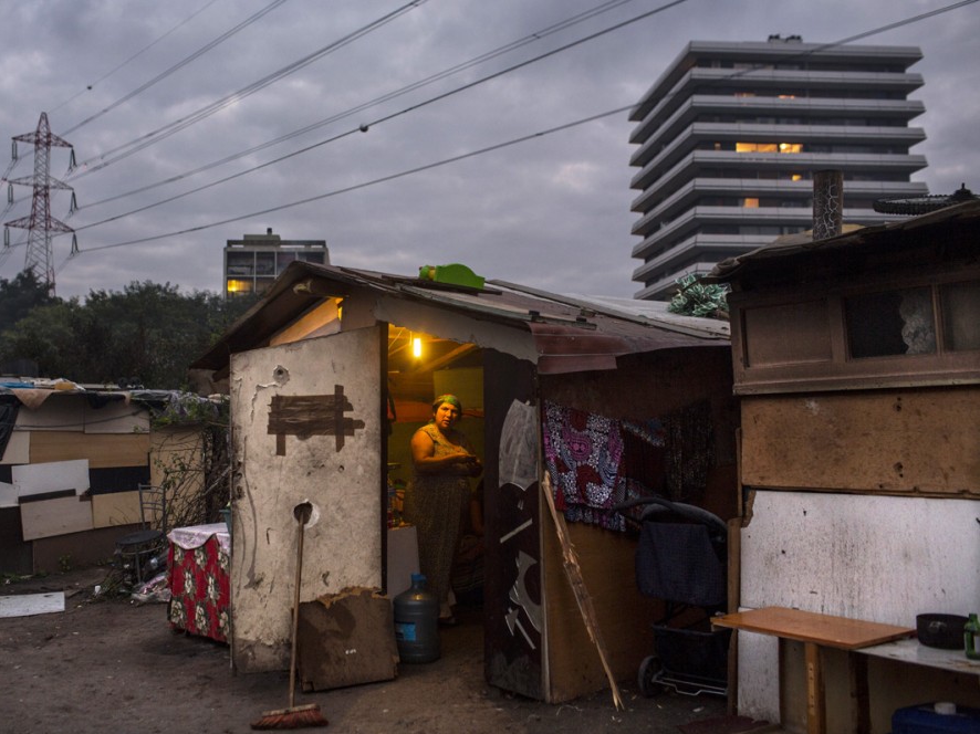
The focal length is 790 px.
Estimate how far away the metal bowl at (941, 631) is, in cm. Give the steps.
Endpoints: (915, 630), (965, 630)
Actual span ~ 24.3 cm
Apparent span = 965 - 915 = 50 px
Distance = focal length * actual span / apparent span = 790 * 24.3 / 50 = 383.9 cm
